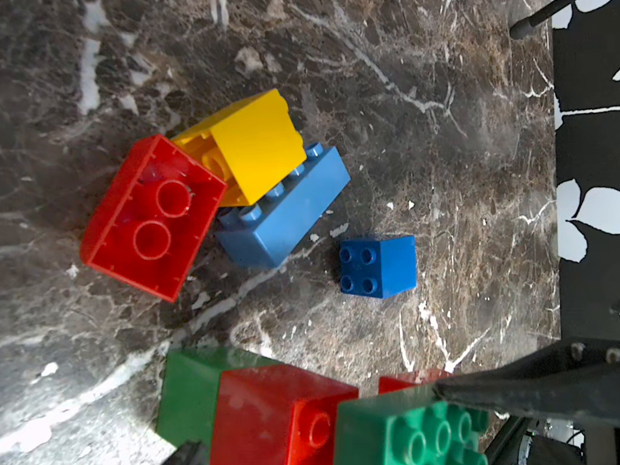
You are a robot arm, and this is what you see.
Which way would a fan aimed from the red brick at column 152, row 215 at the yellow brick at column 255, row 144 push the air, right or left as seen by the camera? right
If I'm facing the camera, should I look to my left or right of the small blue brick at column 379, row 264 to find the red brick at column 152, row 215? right
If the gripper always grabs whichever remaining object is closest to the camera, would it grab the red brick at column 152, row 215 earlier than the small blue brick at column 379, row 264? yes
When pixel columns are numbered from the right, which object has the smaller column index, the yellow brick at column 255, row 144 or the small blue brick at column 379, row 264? the small blue brick
